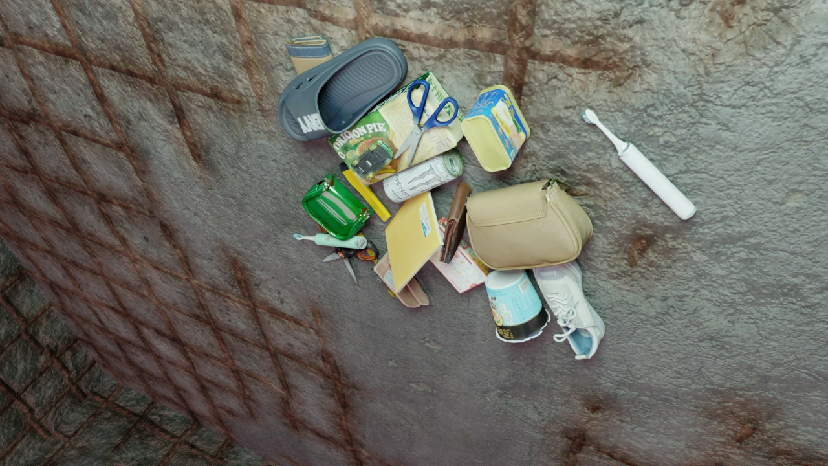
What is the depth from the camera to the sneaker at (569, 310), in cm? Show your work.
Edge pixels: (558, 265), (587, 359)
Actual size parallel to the image plane ~ 18.0 cm
Apparent size = sqrt((587 - 558)**2 + (359 - 265)**2) = 98 px
Focal length ~ 590 px
Depth = focal length * actual size / apparent size = 590 * 18.0 / 98 = 108.4 cm
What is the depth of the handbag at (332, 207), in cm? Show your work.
Edge pixels: (310, 187), (358, 232)
Actual size parallel to the image plane ~ 13.2 cm
Apparent size = sqrt((358 - 310)**2 + (232 - 187)**2) = 66 px
Depth = focal length * actual size / apparent size = 590 * 13.2 / 66 = 118.0 cm
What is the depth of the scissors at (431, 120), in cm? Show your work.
Edge pixels: (451, 97), (407, 165)
Actual size parallel to the image plane ~ 12.5 cm
Apparent size = sqrt((451 - 407)**2 + (165 - 97)**2) = 81 px
Depth = focal length * actual size / apparent size = 590 * 12.5 / 81 = 91.0 cm
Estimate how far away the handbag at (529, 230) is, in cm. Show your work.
Edge pixels: (466, 224), (592, 224)
Actual size parallel to the image plane ~ 20.9 cm
Apparent size = 592 - 466 = 126 px
Depth = focal length * actual size / apparent size = 590 * 20.9 / 126 = 97.9 cm
